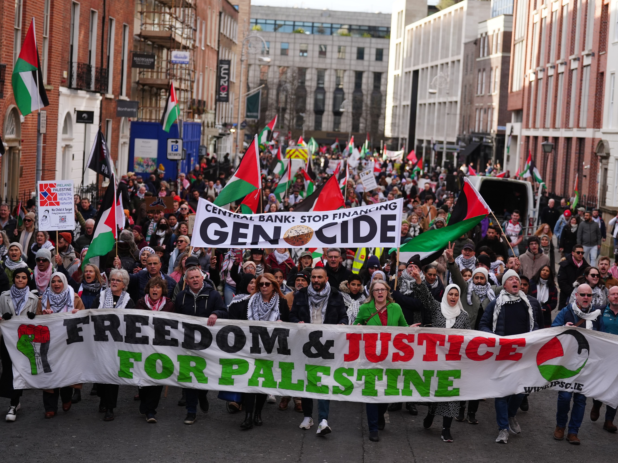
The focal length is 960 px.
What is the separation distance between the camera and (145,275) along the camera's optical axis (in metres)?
11.8

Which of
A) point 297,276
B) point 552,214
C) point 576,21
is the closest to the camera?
point 297,276

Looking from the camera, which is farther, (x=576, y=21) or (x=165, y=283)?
(x=576, y=21)

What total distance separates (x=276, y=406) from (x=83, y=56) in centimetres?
2270

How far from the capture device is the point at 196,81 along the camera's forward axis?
176ft

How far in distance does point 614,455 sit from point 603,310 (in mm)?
1702

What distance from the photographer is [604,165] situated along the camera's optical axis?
1564 inches

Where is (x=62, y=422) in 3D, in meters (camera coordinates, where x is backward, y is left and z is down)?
(-9.31, 2.40, 1.86)

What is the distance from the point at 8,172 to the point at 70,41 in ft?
20.6

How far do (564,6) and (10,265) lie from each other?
138ft

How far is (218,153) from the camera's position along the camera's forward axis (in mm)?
69287

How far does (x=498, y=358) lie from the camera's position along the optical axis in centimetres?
944

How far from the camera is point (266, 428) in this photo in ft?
31.0

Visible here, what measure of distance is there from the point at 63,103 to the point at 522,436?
72.7ft

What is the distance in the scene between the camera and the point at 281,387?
9.48 m

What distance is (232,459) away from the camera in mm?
8372

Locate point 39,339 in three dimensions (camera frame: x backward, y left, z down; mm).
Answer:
(-9552, 2689, 1074)

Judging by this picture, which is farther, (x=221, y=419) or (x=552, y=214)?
(x=552, y=214)

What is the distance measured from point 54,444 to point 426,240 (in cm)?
531

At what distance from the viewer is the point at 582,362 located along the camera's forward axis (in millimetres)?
9401

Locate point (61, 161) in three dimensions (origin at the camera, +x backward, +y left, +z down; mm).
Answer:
(-29517, 7614, -2166)

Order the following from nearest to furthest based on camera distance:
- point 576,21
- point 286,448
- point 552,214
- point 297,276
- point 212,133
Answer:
point 286,448
point 297,276
point 552,214
point 576,21
point 212,133

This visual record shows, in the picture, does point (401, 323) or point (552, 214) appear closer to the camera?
point (401, 323)
